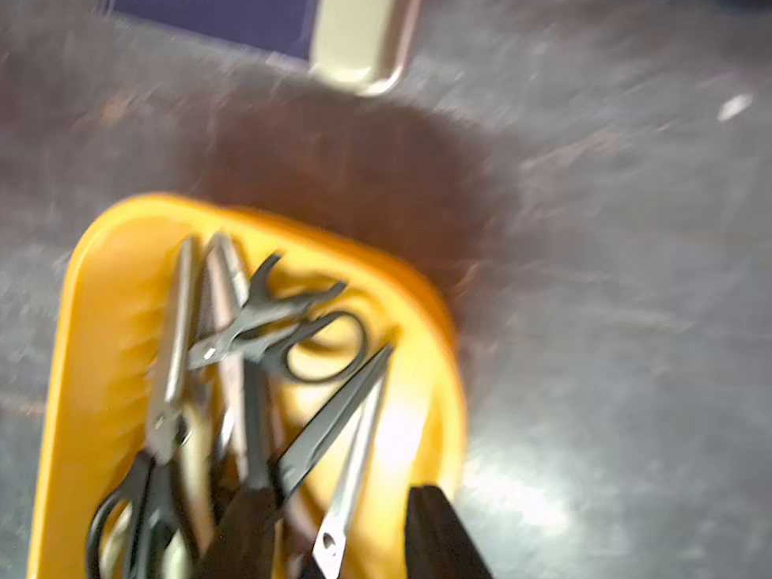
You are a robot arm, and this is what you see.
Query: If the gripper moved right, as seen from its wrist camera, would that carry it toward the heaped scissors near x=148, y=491? Return JSON.
Result: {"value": "no"}
Query: When adding a border on one side to centre the heaped scissors, which side is left without a border, right or left? Return JSON.
Result: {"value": "right"}
